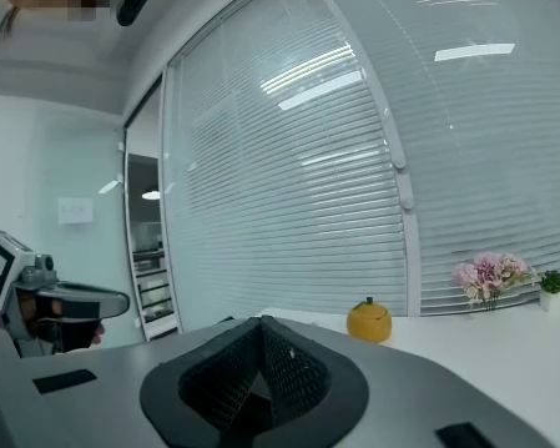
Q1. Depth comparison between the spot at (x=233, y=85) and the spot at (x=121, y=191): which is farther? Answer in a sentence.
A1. Comparing the spot at (x=233, y=85) with the spot at (x=121, y=191), the object at greater depth is the spot at (x=121, y=191).

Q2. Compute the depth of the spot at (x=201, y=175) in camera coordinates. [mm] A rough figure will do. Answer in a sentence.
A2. Seen from the camera, the spot at (x=201, y=175) lies at a depth of 814 mm.

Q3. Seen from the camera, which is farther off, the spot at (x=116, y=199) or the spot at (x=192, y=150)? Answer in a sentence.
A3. From the camera's viewpoint, the farther of the spot at (x=116, y=199) and the spot at (x=192, y=150) is the spot at (x=116, y=199).

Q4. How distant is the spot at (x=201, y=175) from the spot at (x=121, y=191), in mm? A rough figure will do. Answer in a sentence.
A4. distance from the spot at (x=121, y=191) to the spot at (x=201, y=175) is roughly 1374 mm

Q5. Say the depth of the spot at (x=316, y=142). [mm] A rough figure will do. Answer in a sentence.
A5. The range from the camera to the spot at (x=316, y=142) is 549 mm.

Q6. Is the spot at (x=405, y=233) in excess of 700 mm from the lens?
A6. no

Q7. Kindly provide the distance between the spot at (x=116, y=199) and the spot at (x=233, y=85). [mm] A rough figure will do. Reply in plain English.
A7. Straight-line distance, the spot at (x=116, y=199) to the spot at (x=233, y=85): 1584 mm.

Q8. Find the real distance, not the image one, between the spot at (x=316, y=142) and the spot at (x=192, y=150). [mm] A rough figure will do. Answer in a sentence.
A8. Measured in 3D, the distance from the spot at (x=316, y=142) to the spot at (x=192, y=150) is 629 mm.

